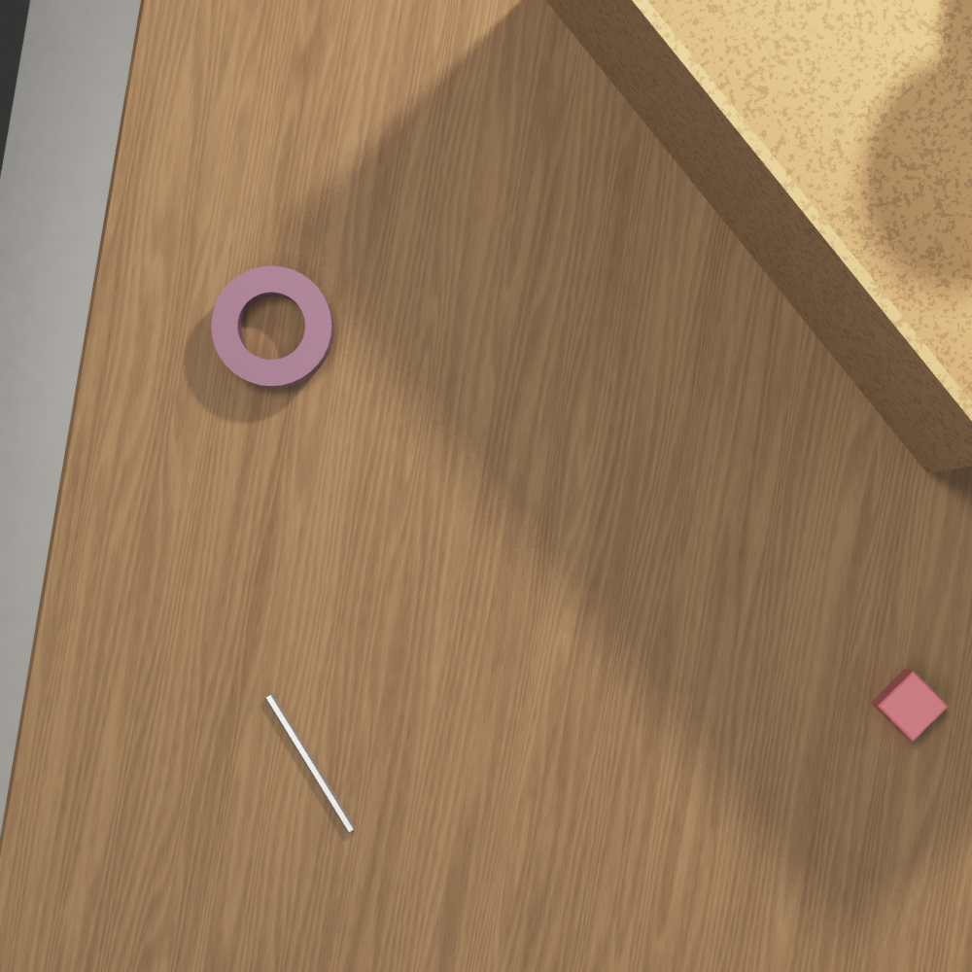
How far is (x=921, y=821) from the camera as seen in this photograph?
3.751ft

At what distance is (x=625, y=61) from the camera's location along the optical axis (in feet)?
3.564

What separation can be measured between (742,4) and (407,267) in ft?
0.670

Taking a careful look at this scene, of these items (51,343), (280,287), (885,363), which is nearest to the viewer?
(885,363)

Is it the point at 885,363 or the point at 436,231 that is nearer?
the point at 885,363

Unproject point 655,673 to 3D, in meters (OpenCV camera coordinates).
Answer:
(0.081, 0.089, 1.145)

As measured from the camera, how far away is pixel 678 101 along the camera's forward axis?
3.424 feet

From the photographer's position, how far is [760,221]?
107.1 centimetres

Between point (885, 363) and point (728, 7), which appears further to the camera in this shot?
point (728, 7)

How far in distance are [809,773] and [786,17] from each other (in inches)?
14.26

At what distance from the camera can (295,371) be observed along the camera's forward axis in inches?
44.48

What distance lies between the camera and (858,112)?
114.9 centimetres

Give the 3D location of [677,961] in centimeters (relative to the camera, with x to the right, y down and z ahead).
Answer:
(9.1, 22.7, 114.2)

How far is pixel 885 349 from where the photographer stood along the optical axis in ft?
3.372

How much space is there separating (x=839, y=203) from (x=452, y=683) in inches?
11.61

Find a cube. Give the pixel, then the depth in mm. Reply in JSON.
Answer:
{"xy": [909, 705], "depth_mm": 1121}

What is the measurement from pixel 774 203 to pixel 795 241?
0.025 meters

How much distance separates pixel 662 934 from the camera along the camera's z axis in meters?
1.142
